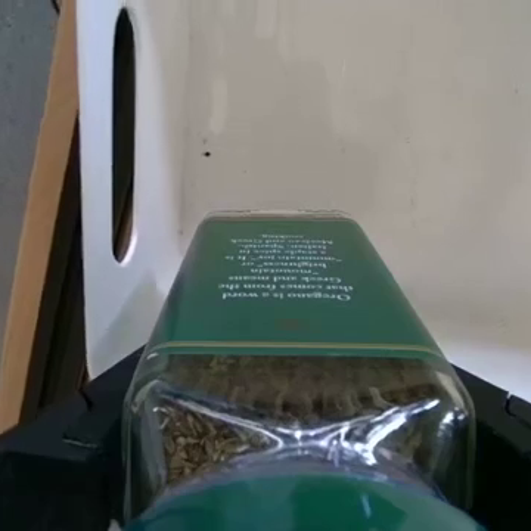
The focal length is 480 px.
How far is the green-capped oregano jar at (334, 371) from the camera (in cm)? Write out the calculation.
Real size ≈ 4.7 cm
Opposite edges: (134, 371), (455, 371)
Size in pixels = 455 - 134 = 321 px
Depth = focal length · real size / size in pixels = 480 · 4.7 / 321 = 7.0 cm
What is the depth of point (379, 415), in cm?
6.2
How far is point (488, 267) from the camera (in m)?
0.18
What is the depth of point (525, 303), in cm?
18.0
